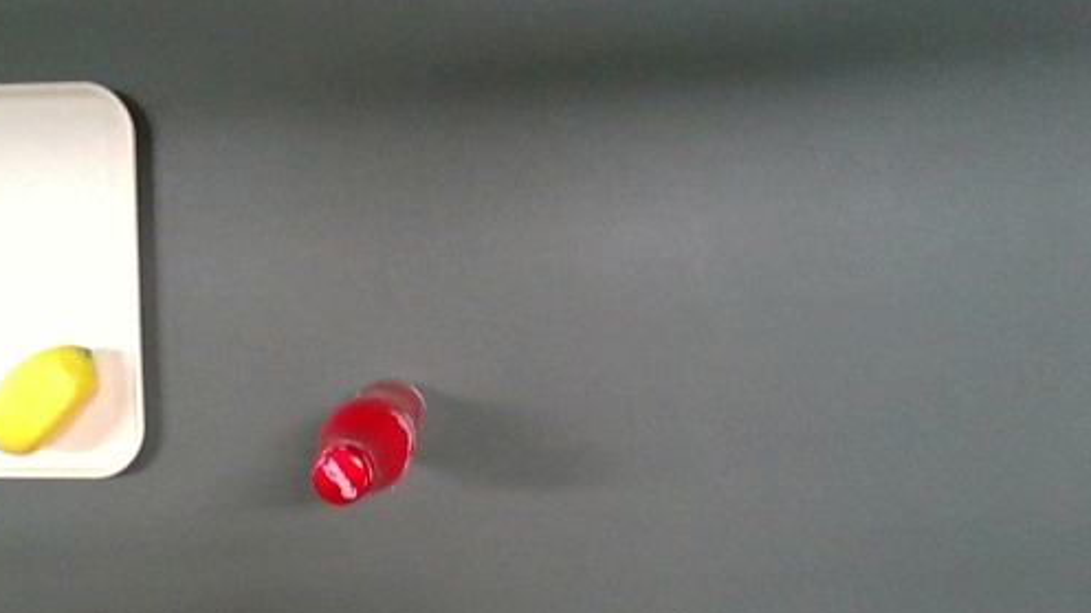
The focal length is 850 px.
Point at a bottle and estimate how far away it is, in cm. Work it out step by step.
Pixel: (370, 433)
Opposite edges: (321, 430), (410, 455)
Apparent span = sqrt((410 - 321)^2 + (455 - 430)^2) = 92 px
Physical span ≈ 5.0 cm
Depth = focal length * physical span / apparent span = 850 * 5.0 / 92 = 46.2 cm
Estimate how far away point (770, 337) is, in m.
0.56
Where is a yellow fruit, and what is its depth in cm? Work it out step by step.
Pixel: (53, 383)
Opposite edges: (13, 369), (67, 423)
Apparent span = sqrt((67 - 13)^2 + (423 - 369)^2) = 76 px
Physical span ≈ 4.9 cm
Depth = focal length * physical span / apparent span = 850 * 4.9 / 76 = 54.8 cm
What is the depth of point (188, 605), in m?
0.59
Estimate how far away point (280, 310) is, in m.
0.58
